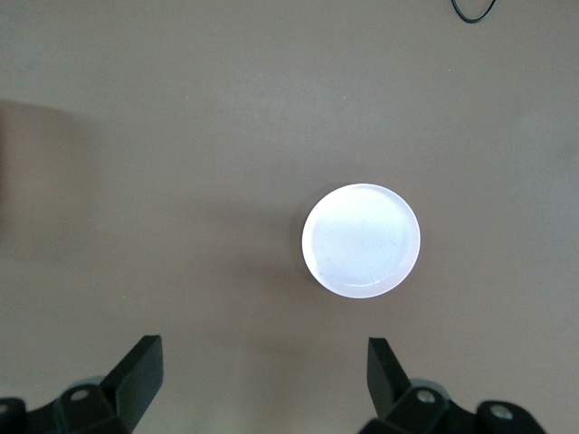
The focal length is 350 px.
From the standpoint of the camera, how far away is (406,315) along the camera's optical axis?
588 millimetres

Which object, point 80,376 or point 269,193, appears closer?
point 269,193

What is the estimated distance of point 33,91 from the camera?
544mm

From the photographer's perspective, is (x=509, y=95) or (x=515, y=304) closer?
(x=509, y=95)

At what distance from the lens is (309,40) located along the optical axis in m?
0.518

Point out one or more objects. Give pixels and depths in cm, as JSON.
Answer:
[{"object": "white plate", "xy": [361, 240], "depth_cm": 56.4}]

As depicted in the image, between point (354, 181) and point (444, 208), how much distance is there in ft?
0.496

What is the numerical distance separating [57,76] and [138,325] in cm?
42.5

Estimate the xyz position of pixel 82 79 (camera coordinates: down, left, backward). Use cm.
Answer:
(-21.7, 32.5, -53.8)

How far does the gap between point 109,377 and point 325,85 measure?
0.497 metres

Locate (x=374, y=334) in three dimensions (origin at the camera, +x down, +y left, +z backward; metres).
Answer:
(0.198, -0.142, -0.596)

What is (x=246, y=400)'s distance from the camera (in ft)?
2.054

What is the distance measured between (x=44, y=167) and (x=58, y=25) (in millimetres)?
219

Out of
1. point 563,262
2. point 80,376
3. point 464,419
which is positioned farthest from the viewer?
point 80,376

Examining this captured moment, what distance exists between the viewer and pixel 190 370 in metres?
0.620

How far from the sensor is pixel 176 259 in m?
0.585

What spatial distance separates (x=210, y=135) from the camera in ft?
1.795

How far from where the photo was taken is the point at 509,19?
0.504m
